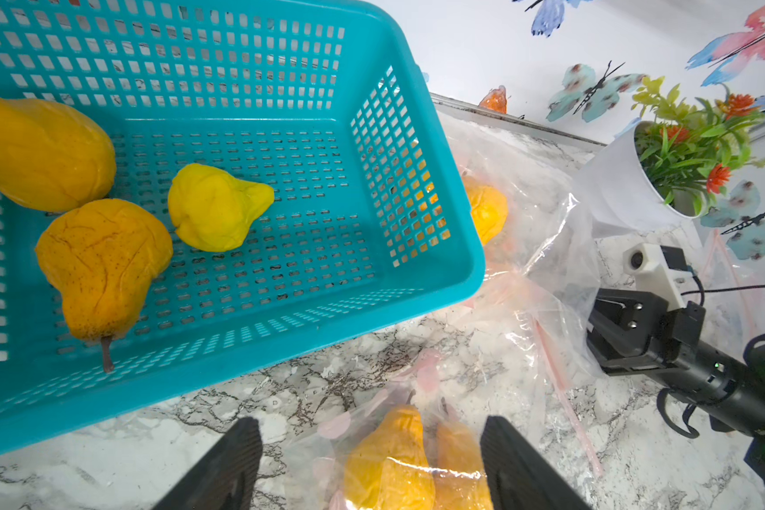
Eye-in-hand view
Prompt: How much should the hand move up or down, in its own frame, to line up with the teal basket at (275,87)? I need it in inches. Answer in a sentence.
Response: Viewed through the wrist-mounted camera, the teal basket at (275,87) is displaced vertically from the gripper's boresight by 3.9 in up.

Prompt: Quick one: is the teal basket at (275,87) leftward of the tool tip? (Y/N)
Response: Y

Prompt: how much further does the gripper need to advance to be level with the teal basket at (275,87)
I need it in inches. Answer in a sentence.
Response: The forward distance from the fingertips along the gripper's pointing direction to the teal basket at (275,87) is 10.8 in.

